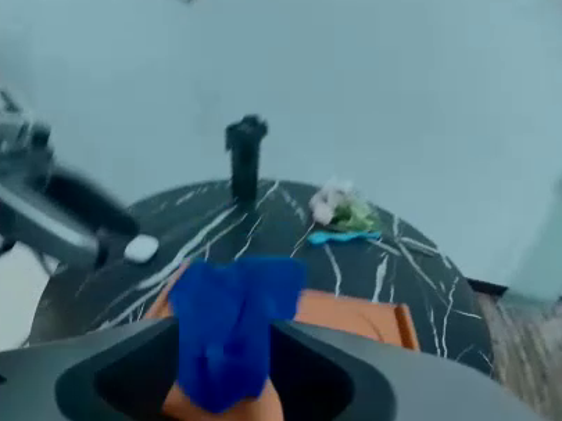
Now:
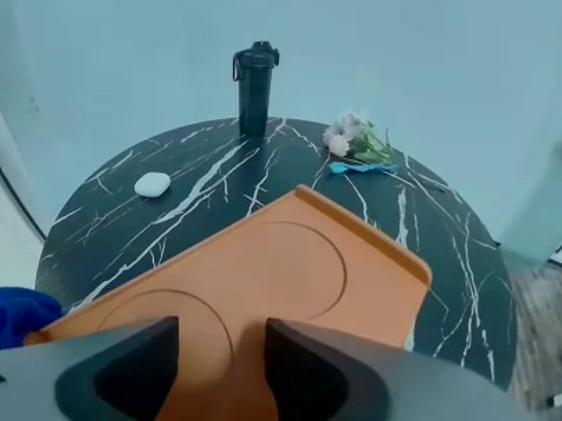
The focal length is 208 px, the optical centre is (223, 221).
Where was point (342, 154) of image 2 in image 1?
[325, 222]
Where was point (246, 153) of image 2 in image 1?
[234, 218]
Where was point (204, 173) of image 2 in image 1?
[190, 239]
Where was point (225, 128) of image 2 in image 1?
[219, 190]
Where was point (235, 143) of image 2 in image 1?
[225, 207]
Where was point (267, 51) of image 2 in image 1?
[255, 125]
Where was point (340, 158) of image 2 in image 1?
[323, 226]
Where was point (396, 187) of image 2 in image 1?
[377, 256]
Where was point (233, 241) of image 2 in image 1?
hidden
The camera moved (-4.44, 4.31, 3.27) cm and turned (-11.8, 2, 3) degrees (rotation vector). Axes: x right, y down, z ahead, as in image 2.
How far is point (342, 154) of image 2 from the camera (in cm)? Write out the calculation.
Same point in image 1: (325, 222)
Lens distortion: too large to triangulate
Estimated depth ≈ 40.0 cm
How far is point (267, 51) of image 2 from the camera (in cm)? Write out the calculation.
Same point in image 1: (255, 125)
Lens distortion: too large to triangulate
Estimated depth ≈ 37.5 cm
